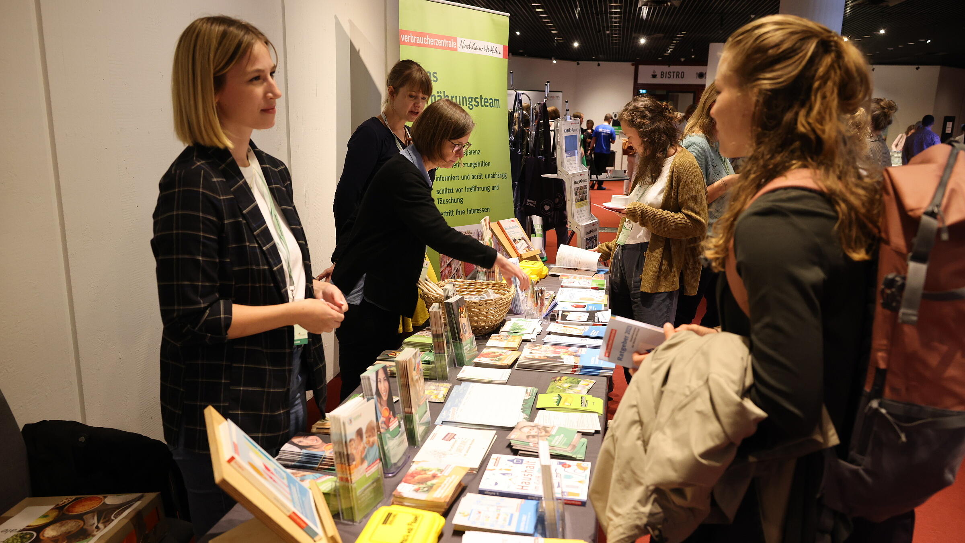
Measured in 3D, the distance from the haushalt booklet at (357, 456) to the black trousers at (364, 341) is 3 ft.
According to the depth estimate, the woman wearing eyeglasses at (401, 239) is 7 ft from the camera.
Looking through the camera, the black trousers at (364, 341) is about 7 ft away.
